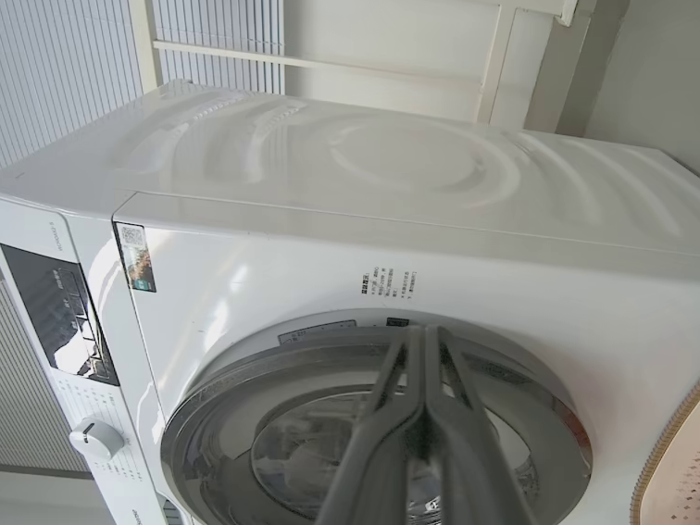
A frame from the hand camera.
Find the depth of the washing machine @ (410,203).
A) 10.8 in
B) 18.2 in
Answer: B
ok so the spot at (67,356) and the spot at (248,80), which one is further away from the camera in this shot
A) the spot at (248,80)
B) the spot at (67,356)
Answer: A
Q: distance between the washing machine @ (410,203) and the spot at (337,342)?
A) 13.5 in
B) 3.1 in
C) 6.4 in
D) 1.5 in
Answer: C
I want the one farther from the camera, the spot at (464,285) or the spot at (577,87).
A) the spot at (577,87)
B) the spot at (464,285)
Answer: A
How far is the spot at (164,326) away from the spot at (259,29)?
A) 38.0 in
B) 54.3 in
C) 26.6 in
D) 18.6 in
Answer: A
